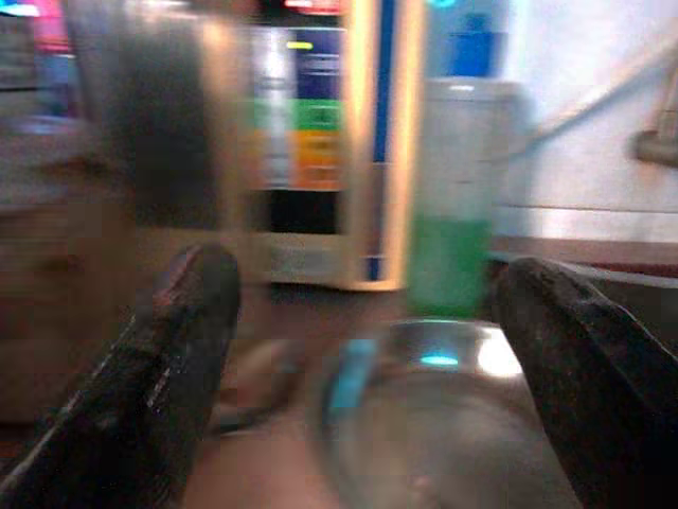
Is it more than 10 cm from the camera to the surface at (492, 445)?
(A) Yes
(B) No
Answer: A
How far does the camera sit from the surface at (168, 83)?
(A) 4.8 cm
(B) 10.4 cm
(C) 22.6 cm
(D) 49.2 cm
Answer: C
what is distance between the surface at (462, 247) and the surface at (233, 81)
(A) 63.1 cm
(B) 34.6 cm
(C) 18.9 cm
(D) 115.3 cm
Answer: C
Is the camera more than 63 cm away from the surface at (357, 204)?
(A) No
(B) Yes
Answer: A
